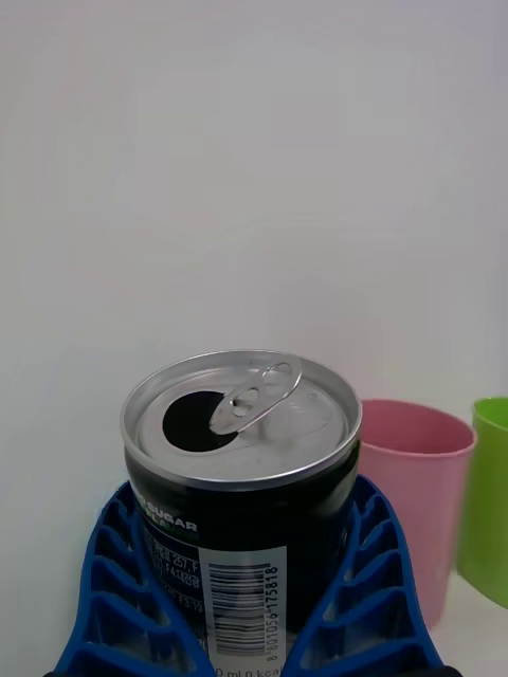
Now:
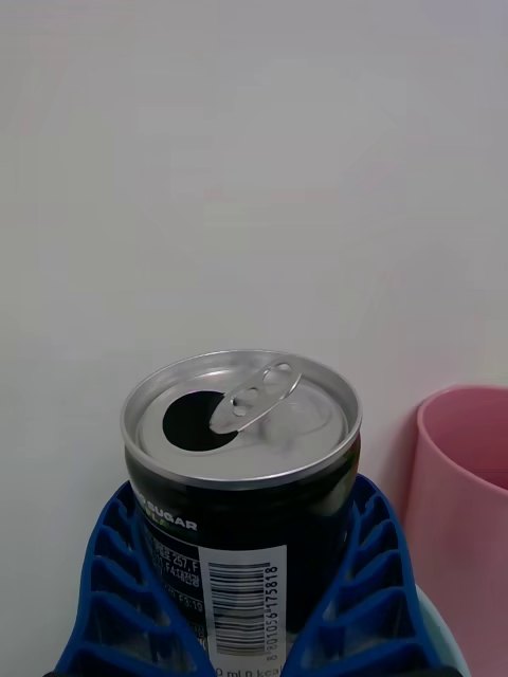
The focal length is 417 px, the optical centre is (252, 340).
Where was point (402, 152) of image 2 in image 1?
[304, 232]
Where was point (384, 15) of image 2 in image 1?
[288, 159]
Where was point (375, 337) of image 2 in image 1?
[292, 350]
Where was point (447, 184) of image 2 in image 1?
[336, 254]
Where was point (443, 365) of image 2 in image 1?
[348, 380]
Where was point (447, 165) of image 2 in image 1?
[335, 242]
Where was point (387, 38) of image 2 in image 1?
[290, 170]
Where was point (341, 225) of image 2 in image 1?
[265, 272]
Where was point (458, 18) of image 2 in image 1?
[334, 162]
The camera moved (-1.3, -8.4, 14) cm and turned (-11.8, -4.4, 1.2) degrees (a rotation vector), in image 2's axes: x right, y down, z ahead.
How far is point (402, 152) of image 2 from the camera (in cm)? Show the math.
Same point in image 1: (304, 232)
Lens distortion: small
Without the rotation = (304, 232) rotated by (11.8, 4.4, -1.2) degrees = (339, 130)
Parallax in x = 339 − 402 = -63 px
Pixels from centre = 339 − 252 = 87 px
Depth = (focal length × move right − pixels from centre × move ahead) ÷ parallax = (417 × (-1.3) − 87 × 14) ÷ (-63) = (-542.1 − 1218) ÷ (-63) = -1760.1 ÷ (-63) = 27.9 cm
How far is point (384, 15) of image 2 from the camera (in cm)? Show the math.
Same point in image 1: (288, 159)
Lens distortion: small
Without the rotation = (288, 159) rotated by (11.8, 4.4, -1.2) degrees = (322, 41)
Parallax in x = 322 − 384 = -62 px
Pixels from centre = 322 − 252 = 70 px
Depth = (focal length × move right − pixels from centre × move ahead) ÷ parallax = (417 × (-1.3) − 70 × 14) ÷ (-62) = (-542.1 − 980) ÷ (-62) = -1522.1 ÷ (-62) = 24.5 cm
